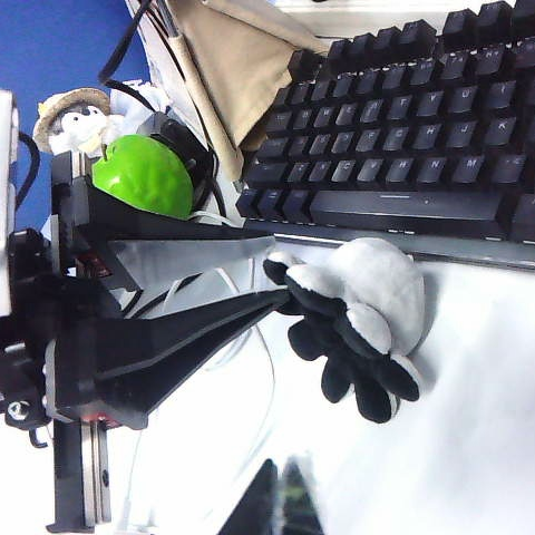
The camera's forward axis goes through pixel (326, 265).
<question>Give three numbers, x, y, z, in mm: the position of the small plush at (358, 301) relative to the camera, with axes x right, y down, z forward.</question>
<answer>(14, 16, 221)</answer>
<question>Taking the point where the gripper's fingers meet when closed as the origin, give the x, y, z location of the green apple in mm along the camera axes, x right, y down, z forward.</question>
<answer>(-124, -104, 267)</answer>
